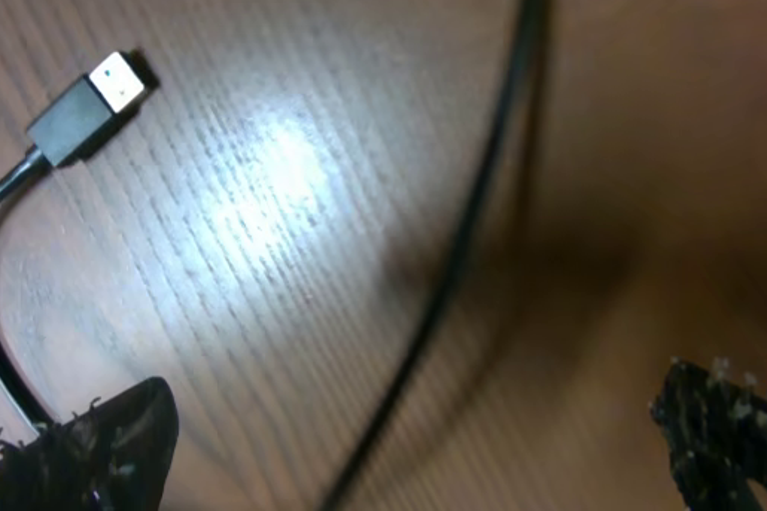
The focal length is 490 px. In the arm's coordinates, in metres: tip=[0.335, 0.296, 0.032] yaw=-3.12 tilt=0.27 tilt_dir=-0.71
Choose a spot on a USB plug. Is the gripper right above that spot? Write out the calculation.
USB plug: at (88, 102)
Going straight down, the gripper lands at: (435, 327)
Offset right in the image ≈ -0.100 m
Offset up in the image ≈ 0.061 m
Image right, in the arm's axes = (cos(yaw), sin(yaw)) = (cos(-3.12), sin(-3.12)) = (-1.000, -0.022)
Image up, in the arm's axes = (-sin(yaw), cos(yaw)) = (0.022, -1.000)
Move = offset right × image right + offset up × image up = -0.100 × (-1.000, -0.022) + 0.061 × (0.022, -1.000) = (0.101, -0.059) m
New position = tip + move = (0.335, 0.296) + (0.101, -0.059) = (0.436, 0.237) m
Distance to move = √(0.101² + (-0.059)²) = 0.117 m
Lined up (within 0.02 m)? 0.117 ≥ 0.02, so no
